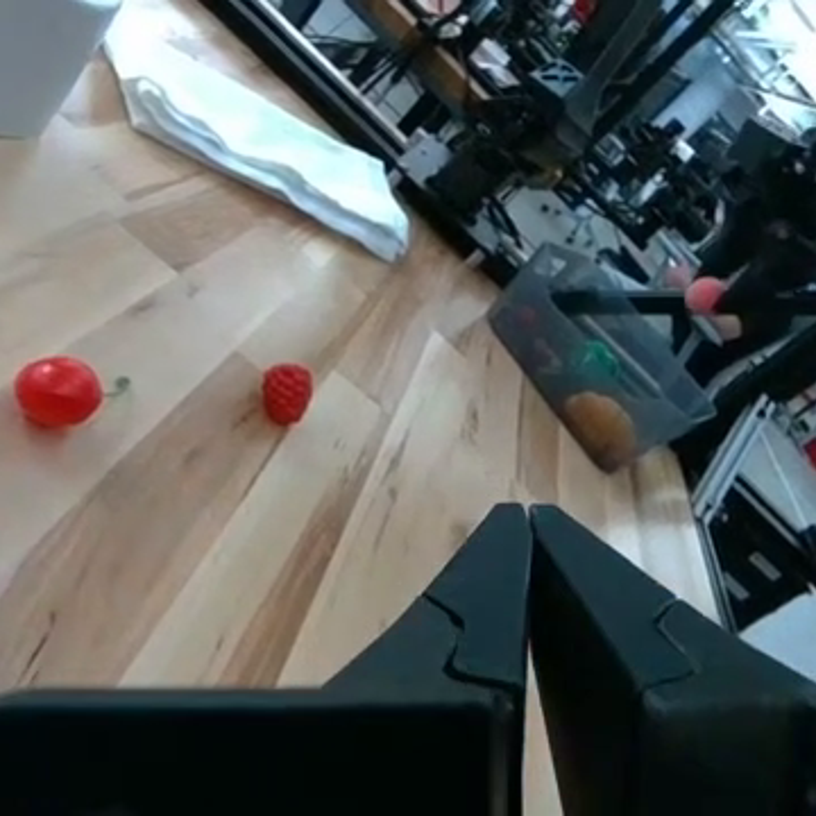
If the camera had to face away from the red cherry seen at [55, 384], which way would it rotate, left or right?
Right.
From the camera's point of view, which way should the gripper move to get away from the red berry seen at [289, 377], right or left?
Right.
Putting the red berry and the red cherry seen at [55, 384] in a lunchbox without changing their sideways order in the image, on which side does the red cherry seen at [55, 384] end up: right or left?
Left.
